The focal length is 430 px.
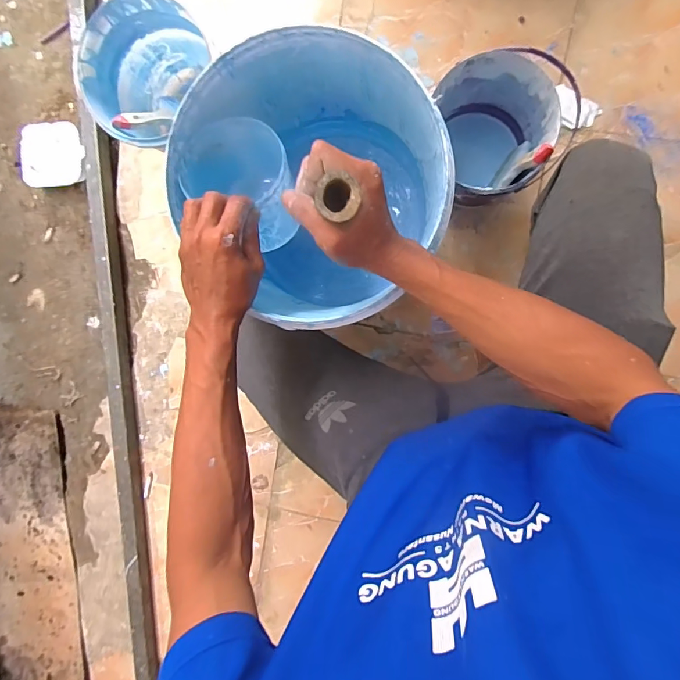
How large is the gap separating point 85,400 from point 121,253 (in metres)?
0.332

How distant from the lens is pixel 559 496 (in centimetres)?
29.3

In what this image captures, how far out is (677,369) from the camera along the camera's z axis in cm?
75.0

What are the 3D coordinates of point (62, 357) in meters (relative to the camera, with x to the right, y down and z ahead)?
(-0.593, 0.038, 0.942)

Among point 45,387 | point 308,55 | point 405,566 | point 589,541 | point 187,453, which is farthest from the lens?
point 45,387

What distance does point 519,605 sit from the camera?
8.80 inches

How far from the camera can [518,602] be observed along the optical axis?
8.85 inches

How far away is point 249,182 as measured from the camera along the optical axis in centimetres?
57.1

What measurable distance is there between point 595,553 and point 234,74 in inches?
21.30

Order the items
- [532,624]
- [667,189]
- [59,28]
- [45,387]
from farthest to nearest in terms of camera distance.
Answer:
[45,387] > [59,28] > [667,189] > [532,624]

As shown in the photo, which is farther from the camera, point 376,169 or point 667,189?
point 667,189

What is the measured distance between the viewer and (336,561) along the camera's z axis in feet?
1.230

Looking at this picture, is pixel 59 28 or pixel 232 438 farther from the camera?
pixel 59 28

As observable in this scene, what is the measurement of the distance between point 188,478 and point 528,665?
31.6 centimetres

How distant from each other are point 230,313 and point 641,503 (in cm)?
36.6

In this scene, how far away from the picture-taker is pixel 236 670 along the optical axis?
0.302m

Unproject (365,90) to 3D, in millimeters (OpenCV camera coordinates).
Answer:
(34, -315, 532)

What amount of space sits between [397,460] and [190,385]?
0.239 m

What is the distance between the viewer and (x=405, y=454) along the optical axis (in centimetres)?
48.7

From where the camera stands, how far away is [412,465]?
0.465 meters

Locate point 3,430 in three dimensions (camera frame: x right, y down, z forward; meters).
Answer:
(-0.725, 0.195, 0.960)

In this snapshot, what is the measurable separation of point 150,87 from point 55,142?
0.236 m
